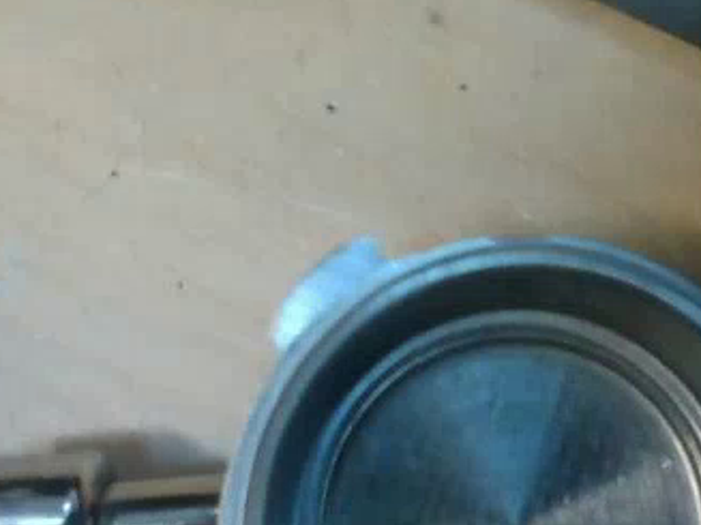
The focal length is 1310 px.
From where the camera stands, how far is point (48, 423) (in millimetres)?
168

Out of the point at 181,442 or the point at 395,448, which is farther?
the point at 181,442

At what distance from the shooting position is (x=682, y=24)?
150 mm

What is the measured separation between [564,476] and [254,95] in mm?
66

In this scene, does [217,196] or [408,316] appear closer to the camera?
[408,316]

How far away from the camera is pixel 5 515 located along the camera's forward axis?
14.4cm

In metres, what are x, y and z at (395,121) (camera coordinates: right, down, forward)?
(0.006, -0.018, 0.169)

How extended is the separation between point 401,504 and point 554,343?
0.023 m

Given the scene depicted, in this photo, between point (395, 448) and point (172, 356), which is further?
point (172, 356)

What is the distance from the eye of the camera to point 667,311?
5.07 inches

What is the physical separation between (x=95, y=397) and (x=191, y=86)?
0.137 ft

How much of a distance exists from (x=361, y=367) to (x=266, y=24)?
0.193ft

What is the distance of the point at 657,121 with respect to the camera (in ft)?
0.541

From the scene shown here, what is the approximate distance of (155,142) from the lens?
0.563 ft

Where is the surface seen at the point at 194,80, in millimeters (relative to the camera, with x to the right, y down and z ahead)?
(-20, -23, 172)

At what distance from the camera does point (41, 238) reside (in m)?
0.172

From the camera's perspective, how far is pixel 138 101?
0.172m

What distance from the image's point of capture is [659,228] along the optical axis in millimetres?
163

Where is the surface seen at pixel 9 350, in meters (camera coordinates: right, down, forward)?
(-0.043, 0.011, 0.170)

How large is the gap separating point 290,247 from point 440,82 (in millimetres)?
29

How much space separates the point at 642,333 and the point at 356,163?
0.051m
